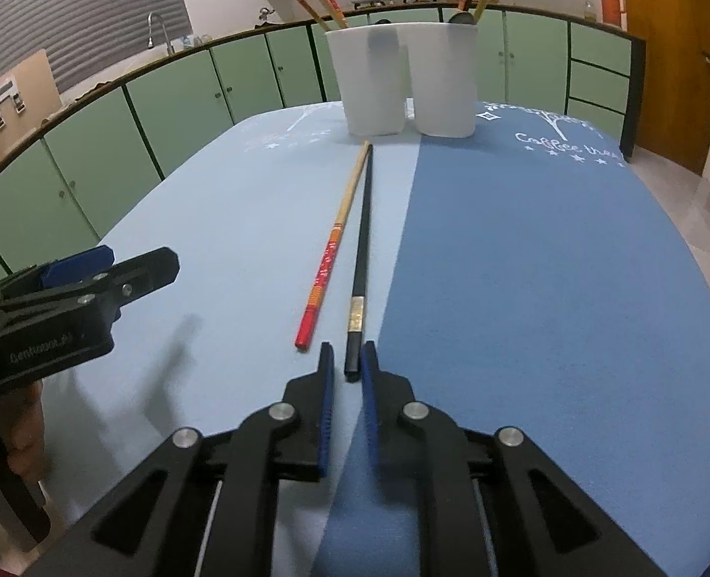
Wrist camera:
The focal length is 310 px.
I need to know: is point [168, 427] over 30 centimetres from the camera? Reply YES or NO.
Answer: NO
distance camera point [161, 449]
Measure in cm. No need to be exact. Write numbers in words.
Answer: Six centimetres
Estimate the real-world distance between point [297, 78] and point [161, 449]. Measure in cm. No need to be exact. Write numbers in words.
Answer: Two hundred twenty-two centimetres
